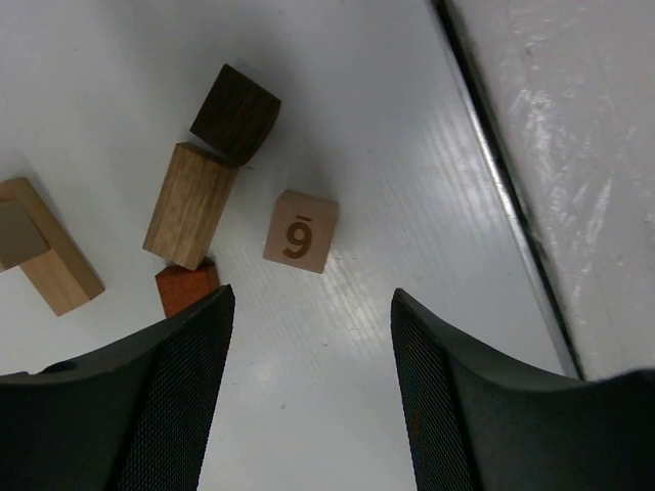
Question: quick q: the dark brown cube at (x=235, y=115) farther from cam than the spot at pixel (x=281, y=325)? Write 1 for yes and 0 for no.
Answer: 0

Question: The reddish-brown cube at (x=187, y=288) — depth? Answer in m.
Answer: 0.214 m

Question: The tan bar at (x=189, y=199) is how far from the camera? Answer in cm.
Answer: 19.9 cm

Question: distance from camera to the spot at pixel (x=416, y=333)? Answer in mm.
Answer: 109 mm

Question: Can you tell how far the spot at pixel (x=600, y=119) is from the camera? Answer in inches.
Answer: 7.3 in

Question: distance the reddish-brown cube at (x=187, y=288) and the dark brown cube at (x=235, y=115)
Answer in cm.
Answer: 9.5 cm

